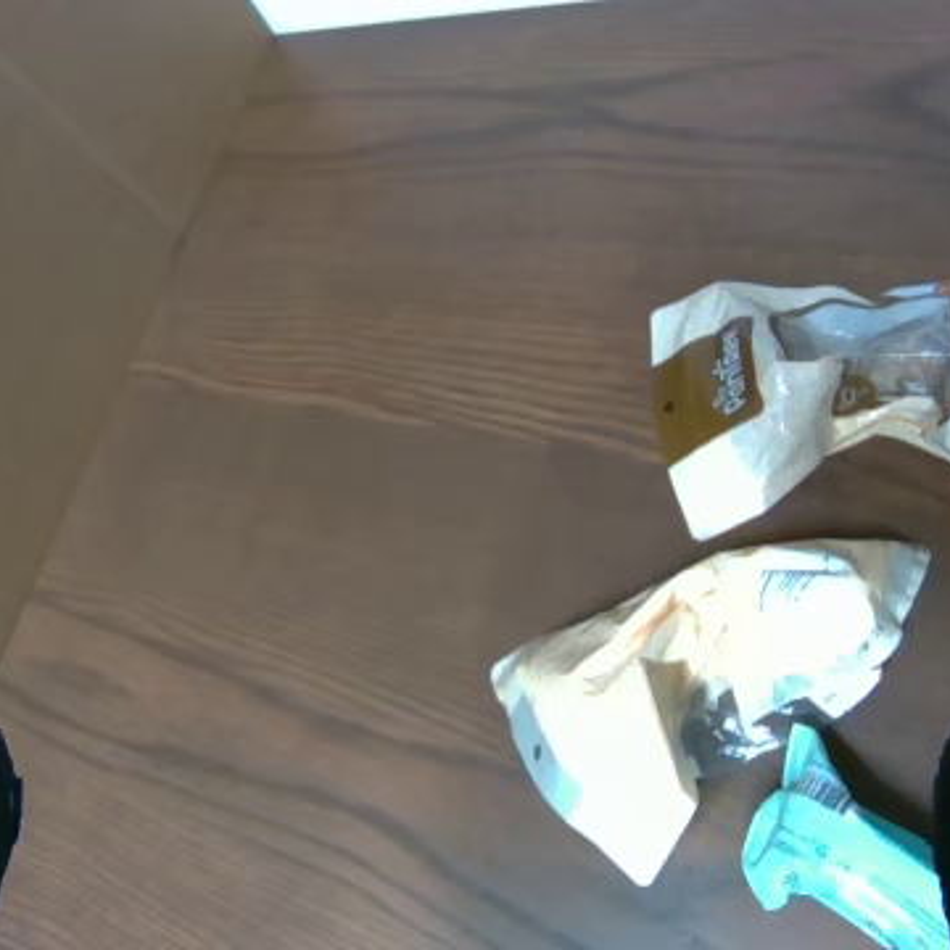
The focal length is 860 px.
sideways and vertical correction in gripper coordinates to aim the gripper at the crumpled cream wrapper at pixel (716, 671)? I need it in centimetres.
It's 14.1 centimetres to the right and 19.0 centimetres down in the gripper's frame.
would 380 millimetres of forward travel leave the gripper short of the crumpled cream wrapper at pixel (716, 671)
no
